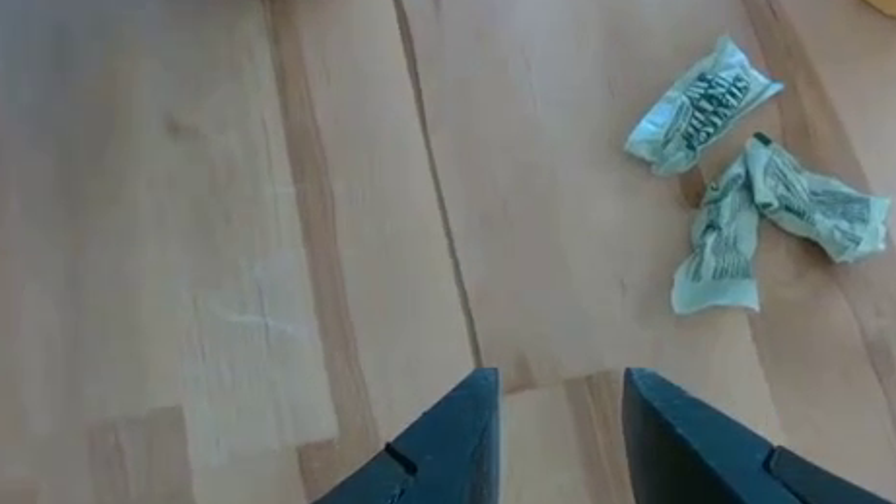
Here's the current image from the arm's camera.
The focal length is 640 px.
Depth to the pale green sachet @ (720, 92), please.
Around 204 millimeters
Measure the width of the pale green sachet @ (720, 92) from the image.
Around 22 millimeters
